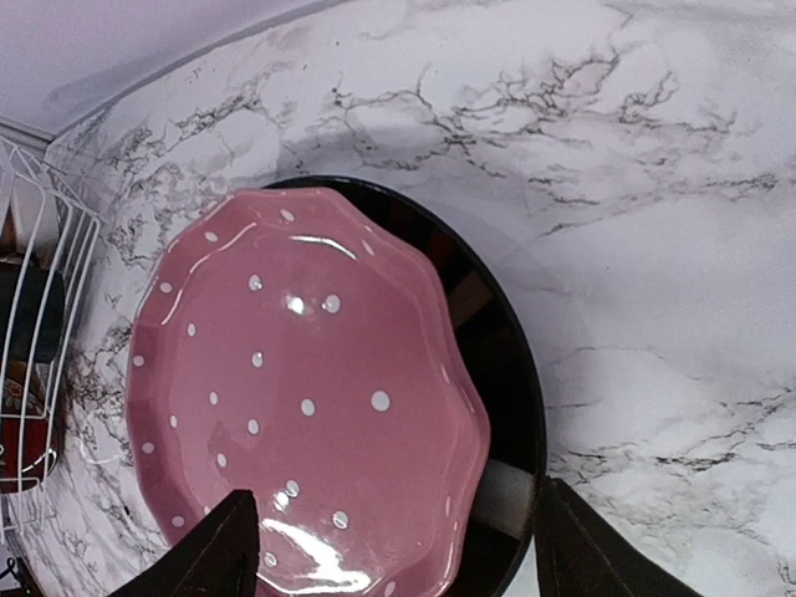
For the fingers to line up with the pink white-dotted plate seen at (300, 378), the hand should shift 3.6cm to the left.
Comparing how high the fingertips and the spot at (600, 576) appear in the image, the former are higher.
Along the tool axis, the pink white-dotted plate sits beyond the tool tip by 7.1cm.
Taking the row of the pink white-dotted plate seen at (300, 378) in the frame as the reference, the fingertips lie below it.
